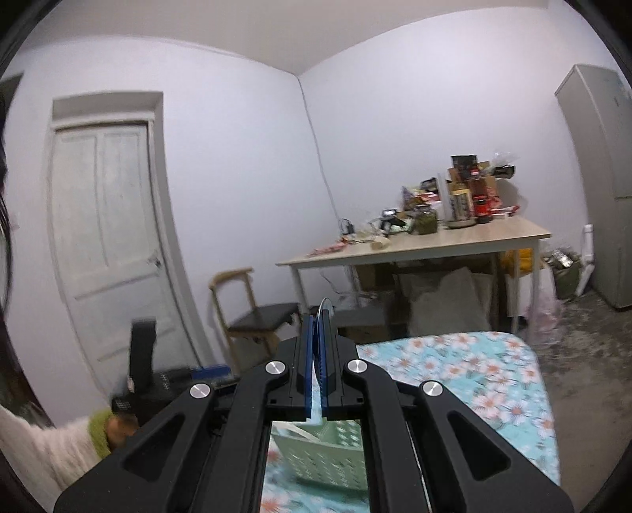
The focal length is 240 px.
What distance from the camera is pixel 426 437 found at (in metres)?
0.051

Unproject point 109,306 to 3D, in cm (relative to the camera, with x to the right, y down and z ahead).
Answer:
(-129.2, 29.2, 112.0)

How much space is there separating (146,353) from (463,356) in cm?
61.9

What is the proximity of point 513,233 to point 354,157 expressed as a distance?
74.93 inches

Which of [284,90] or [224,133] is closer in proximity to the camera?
[224,133]

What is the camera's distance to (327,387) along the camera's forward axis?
7.3 centimetres

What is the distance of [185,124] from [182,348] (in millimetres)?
1608

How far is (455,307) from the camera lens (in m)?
1.210

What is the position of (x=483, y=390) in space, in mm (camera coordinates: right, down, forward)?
(339, 257, 343)

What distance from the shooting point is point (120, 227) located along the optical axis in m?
1.223

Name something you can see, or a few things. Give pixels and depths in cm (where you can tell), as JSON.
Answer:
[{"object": "white door", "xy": [107, 237], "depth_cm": 114.7}, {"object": "thin metal spoon", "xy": [326, 306]}, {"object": "basket", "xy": [324, 454], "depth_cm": 23.4}]

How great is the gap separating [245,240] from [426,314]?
1288 millimetres

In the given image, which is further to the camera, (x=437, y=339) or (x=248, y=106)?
(x=248, y=106)

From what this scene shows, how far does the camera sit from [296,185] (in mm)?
2196

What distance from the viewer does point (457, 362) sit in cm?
46.4

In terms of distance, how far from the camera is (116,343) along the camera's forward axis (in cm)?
111.3

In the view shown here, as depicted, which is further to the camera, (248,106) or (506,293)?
(248,106)

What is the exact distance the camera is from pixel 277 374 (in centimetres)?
7.4
